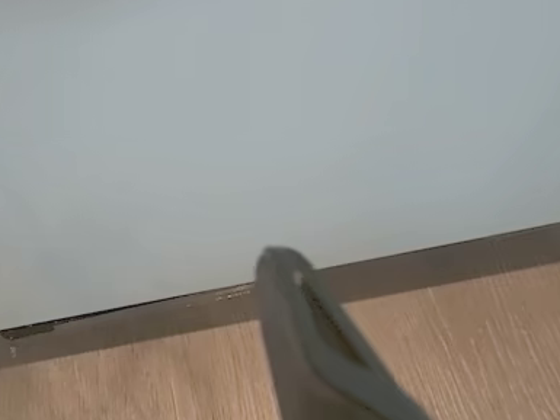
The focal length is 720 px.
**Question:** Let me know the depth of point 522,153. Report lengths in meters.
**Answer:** 0.333 m

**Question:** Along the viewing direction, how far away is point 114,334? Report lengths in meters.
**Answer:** 0.446 m

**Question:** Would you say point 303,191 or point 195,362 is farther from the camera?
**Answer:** Point 195,362

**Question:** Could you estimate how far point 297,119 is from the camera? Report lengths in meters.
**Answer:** 0.277 m

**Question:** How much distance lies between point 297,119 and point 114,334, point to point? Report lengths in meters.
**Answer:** 0.232 m

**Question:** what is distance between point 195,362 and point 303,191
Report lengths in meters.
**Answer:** 0.170 m

